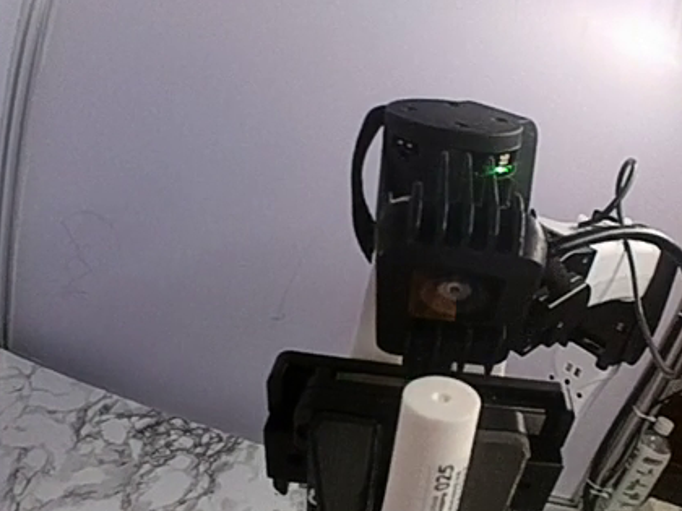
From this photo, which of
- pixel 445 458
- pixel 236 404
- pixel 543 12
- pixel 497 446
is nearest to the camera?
pixel 445 458

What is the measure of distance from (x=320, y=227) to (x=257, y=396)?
0.882 feet

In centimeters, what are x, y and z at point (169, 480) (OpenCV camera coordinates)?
(-21.2, 27.9, 61.8)

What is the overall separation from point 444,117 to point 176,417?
2.179 feet

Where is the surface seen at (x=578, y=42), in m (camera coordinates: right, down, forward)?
(0.303, -0.271, 0.620)

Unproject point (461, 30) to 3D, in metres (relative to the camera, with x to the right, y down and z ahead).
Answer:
(0.151, -0.279, 0.632)

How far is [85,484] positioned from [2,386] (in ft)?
0.743

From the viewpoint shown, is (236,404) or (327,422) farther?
(236,404)

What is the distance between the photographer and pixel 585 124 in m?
0.646

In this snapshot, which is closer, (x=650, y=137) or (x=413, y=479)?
(x=413, y=479)

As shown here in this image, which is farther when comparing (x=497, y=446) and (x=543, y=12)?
(x=543, y=12)

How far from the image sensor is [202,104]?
680 millimetres

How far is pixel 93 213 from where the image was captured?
72.9cm

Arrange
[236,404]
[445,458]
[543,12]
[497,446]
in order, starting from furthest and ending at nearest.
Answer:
[236,404]
[543,12]
[497,446]
[445,458]

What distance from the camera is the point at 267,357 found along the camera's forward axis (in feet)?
2.493

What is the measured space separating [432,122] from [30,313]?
31.36 inches

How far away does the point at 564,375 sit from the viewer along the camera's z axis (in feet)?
1.642

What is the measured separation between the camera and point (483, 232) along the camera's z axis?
0.346ft

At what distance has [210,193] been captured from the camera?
709mm

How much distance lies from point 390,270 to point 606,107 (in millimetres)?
650

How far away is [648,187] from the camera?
658mm

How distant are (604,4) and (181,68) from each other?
21.88 inches

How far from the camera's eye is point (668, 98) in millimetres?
625
